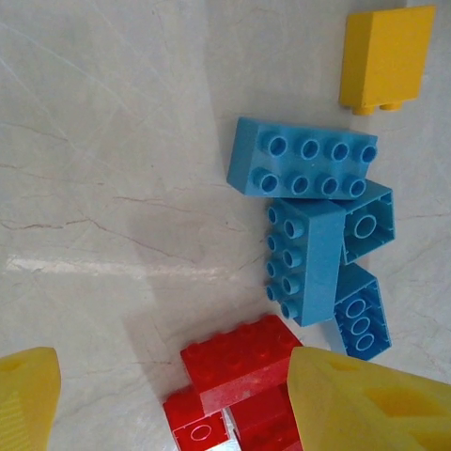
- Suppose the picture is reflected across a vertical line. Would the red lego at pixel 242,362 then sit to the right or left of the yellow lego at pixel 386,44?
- Right.
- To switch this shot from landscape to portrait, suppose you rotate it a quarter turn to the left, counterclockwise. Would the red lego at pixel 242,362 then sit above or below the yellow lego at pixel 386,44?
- Below.
